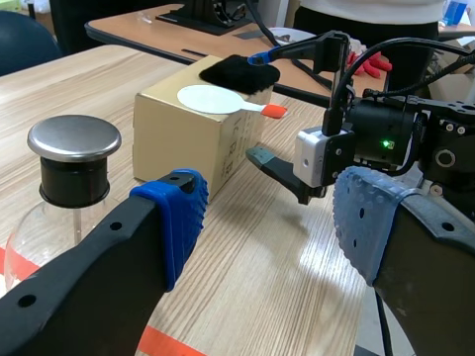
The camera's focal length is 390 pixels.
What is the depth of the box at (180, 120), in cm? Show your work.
Physical size: about 12.9 cm
Edges: (154, 85), (225, 182)
Apparent size = sqrt((225 - 154)^2 + (182 - 85)^2) = 120 px
Distance from the camera = focal length * physical size / apparent size = 390 * 12.9 / 120 = 41.9 cm
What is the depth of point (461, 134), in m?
0.316
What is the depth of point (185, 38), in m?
0.908
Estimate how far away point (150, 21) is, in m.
0.979
